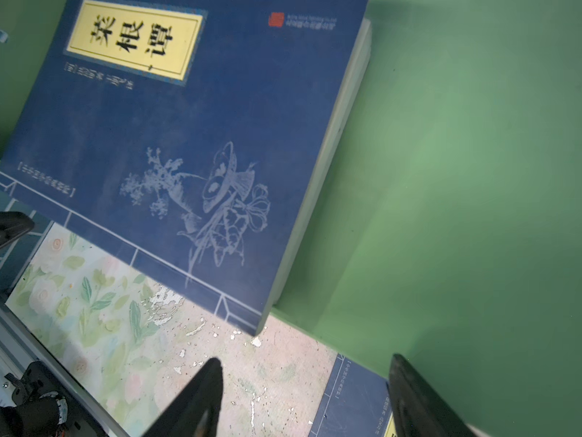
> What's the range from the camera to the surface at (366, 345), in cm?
10.5 cm.
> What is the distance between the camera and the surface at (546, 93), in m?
0.106 m.
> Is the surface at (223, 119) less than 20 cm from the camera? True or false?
True.
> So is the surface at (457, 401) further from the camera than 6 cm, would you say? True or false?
True.
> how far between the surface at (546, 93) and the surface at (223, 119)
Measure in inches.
5.6 in.
